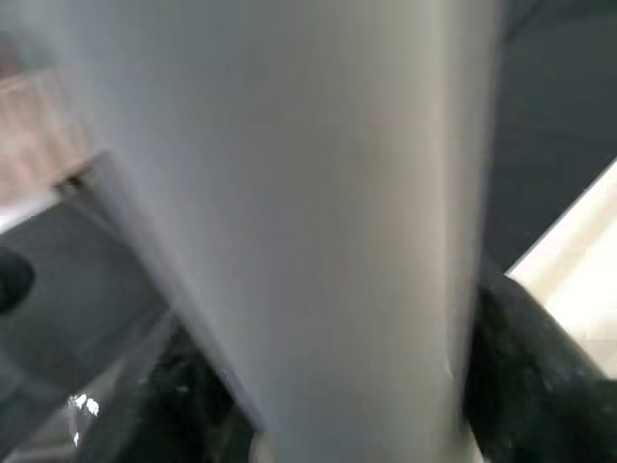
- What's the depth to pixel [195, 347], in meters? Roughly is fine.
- Somewhere near 0.06 meters.
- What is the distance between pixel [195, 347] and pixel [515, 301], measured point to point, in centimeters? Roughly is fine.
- Straight line: 5 centimeters.
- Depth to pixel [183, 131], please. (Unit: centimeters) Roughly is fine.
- Roughly 5 centimeters.
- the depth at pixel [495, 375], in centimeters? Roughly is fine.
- Maybe 6 centimeters.
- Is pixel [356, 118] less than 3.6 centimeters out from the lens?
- No
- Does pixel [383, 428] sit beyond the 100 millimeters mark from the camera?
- No
